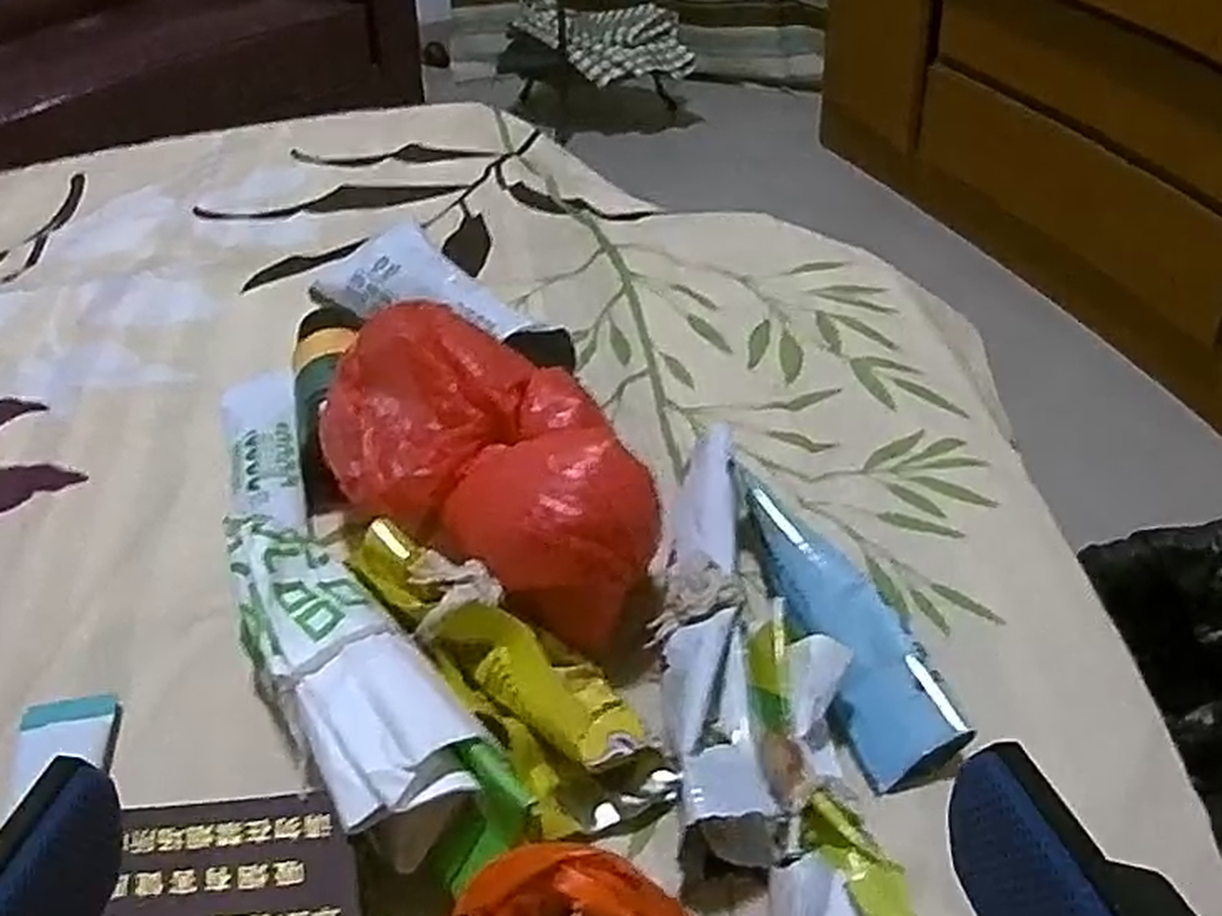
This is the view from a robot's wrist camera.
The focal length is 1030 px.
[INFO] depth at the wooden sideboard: 1.141m
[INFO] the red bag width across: 0.046m
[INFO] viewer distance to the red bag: 0.228m
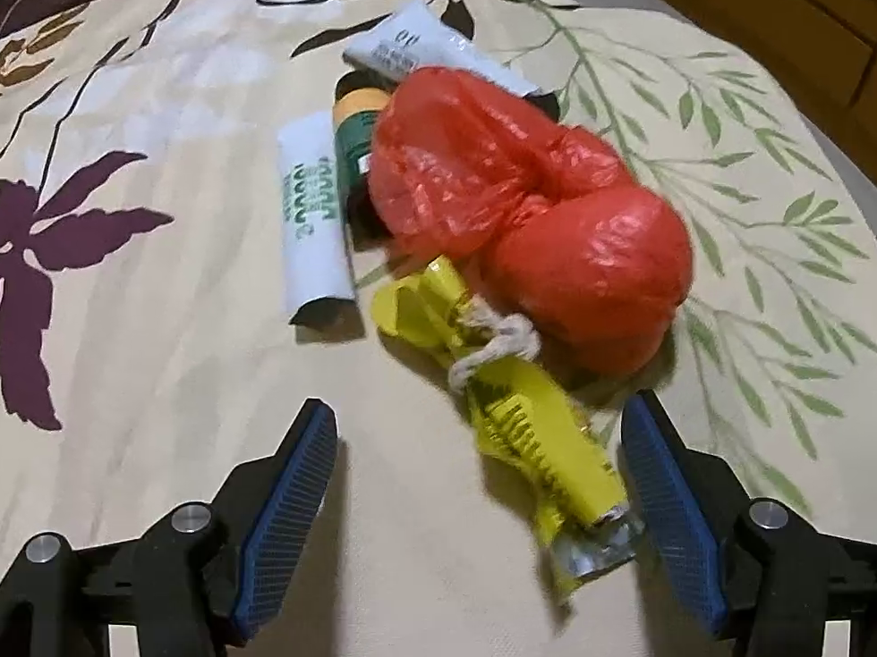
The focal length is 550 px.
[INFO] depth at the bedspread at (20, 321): 0.140m
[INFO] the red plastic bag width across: 0.046m
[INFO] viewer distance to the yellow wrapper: 0.112m
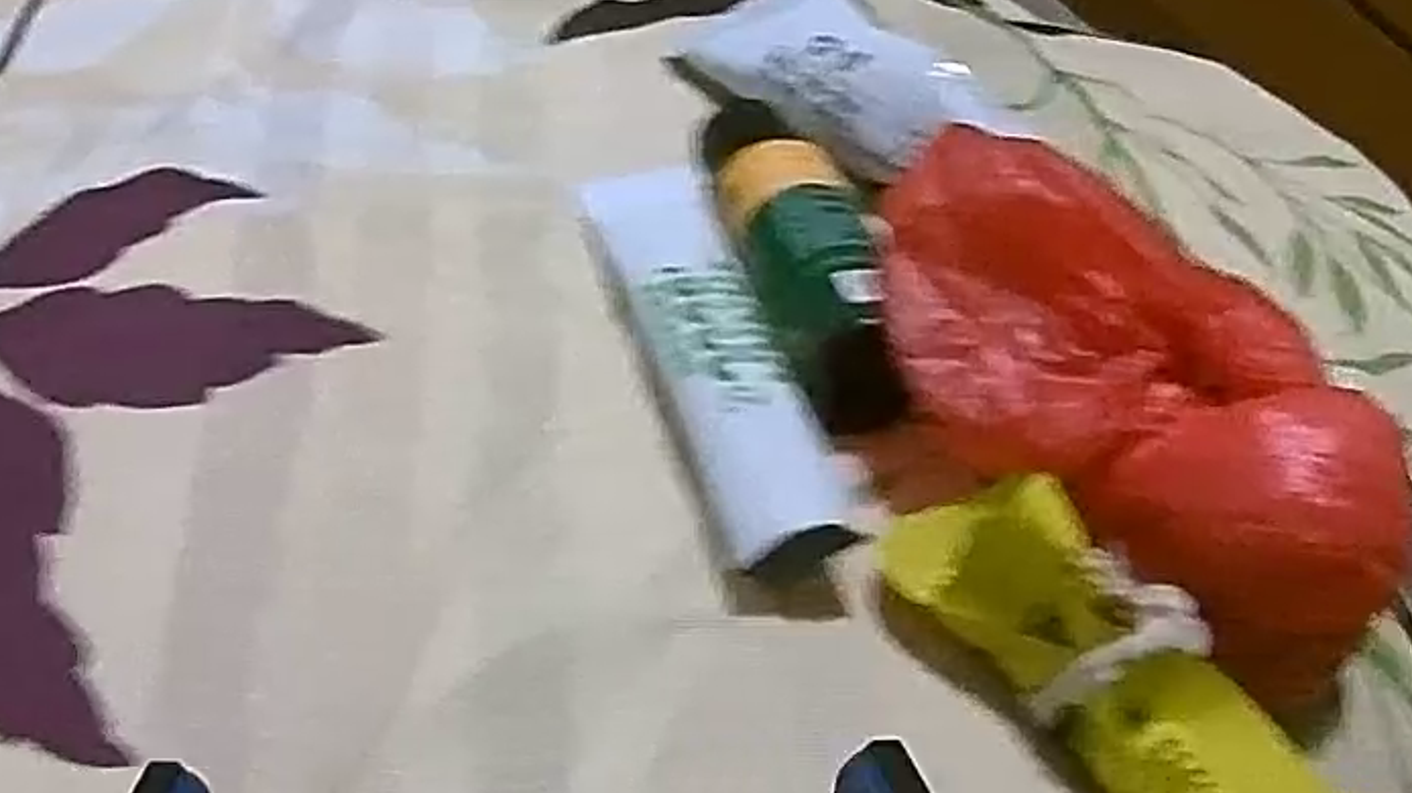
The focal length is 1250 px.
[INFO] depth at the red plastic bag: 0.164m
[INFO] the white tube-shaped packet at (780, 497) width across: 0.019m
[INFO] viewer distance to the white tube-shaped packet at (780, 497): 0.165m
